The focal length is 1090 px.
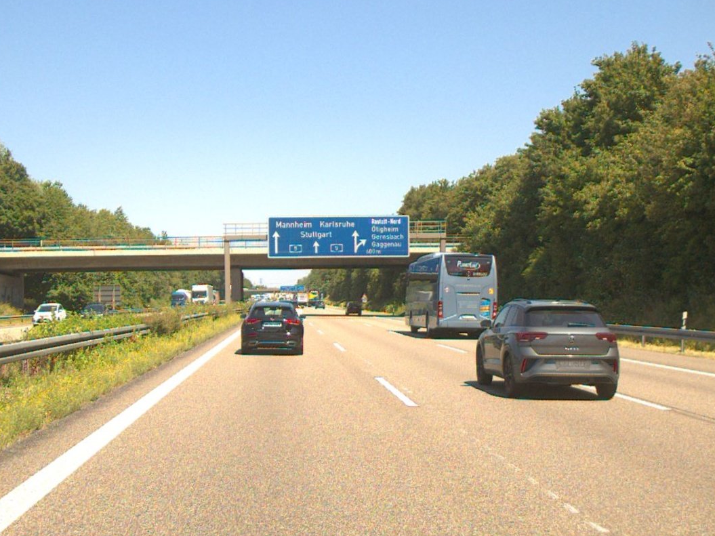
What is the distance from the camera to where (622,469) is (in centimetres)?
1027

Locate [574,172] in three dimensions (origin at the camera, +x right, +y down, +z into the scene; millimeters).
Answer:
(12426, -5220, 63573)

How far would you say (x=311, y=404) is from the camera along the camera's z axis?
16.0 meters

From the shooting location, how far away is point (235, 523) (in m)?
7.52

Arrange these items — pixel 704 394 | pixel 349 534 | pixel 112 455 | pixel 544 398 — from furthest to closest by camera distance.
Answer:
1. pixel 704 394
2. pixel 544 398
3. pixel 112 455
4. pixel 349 534

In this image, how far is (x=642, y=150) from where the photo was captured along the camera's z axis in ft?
181

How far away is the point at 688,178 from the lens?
45154 mm

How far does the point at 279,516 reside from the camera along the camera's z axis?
7.82 m

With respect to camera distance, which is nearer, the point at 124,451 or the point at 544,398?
the point at 124,451

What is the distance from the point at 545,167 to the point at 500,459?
6659 centimetres

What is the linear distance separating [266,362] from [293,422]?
13.3m

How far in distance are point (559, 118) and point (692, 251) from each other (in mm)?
31490

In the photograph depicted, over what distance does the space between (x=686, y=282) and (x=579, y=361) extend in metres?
33.8

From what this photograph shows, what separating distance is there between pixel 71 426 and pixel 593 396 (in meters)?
9.03

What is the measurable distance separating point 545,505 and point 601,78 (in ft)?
209

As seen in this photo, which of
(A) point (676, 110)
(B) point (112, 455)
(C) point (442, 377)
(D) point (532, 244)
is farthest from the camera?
(D) point (532, 244)

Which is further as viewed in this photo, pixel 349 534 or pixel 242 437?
pixel 242 437

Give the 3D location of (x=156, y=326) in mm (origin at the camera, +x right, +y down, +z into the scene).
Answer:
(-6791, 1868, 36568)

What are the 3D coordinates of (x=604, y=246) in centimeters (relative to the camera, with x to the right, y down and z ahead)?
(1330, -108, 5971)

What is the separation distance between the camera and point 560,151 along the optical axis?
68.5m

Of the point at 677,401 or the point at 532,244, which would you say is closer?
the point at 677,401

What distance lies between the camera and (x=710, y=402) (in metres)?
17.5

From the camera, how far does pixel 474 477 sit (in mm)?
9737
